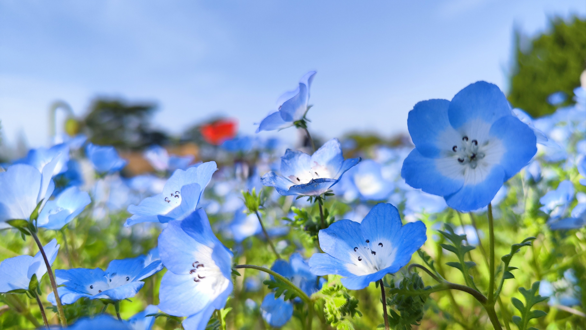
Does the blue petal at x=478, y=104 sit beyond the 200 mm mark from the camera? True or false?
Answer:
false
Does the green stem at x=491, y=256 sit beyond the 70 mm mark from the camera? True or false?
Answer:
true
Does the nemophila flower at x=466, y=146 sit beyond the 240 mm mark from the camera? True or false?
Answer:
false
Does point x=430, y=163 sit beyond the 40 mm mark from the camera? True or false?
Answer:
true
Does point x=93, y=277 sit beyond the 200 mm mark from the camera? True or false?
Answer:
false
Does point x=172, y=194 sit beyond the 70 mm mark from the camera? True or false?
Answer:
true
